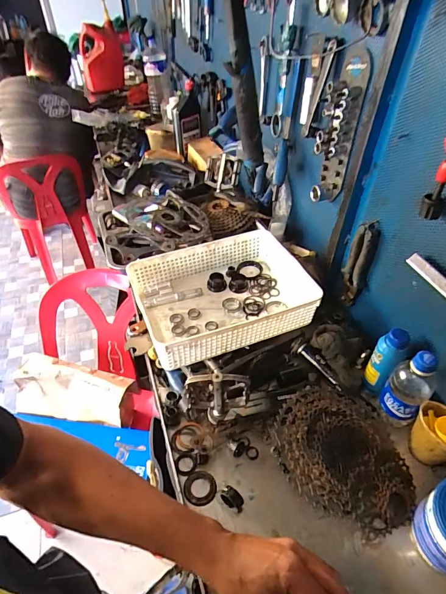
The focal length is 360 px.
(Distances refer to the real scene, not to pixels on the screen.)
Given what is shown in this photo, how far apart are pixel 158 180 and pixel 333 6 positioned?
75.0 cm

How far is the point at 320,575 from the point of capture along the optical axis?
352mm

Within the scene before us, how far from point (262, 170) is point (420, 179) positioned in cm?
42.8

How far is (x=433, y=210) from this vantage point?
48.6cm

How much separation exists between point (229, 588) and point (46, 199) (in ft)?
5.900

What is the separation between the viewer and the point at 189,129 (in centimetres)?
129.8

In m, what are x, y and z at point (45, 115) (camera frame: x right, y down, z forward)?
(-0.780, -0.796, 1.571)

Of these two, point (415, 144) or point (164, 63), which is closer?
point (415, 144)

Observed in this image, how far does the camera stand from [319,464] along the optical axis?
0.541 metres

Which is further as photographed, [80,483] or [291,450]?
[291,450]

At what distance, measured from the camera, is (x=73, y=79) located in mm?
2216

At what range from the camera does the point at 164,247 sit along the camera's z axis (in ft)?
2.655

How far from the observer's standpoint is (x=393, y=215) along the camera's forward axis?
0.595 metres

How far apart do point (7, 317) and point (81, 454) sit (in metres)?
1.810

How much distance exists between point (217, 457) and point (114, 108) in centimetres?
179.7

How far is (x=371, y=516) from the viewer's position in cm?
50.5

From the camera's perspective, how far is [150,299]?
0.764 m

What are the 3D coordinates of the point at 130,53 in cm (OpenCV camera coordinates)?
(-59.4, -155.9, 228.5)

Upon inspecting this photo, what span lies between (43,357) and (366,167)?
0.931 meters

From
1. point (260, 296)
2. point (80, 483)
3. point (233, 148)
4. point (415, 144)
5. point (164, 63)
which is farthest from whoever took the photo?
point (164, 63)

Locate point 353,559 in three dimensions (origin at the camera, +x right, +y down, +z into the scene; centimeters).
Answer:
(17.4, 35.2, 47.9)

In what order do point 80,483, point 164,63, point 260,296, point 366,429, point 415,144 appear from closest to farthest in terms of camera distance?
point 80,483 → point 415,144 → point 366,429 → point 260,296 → point 164,63
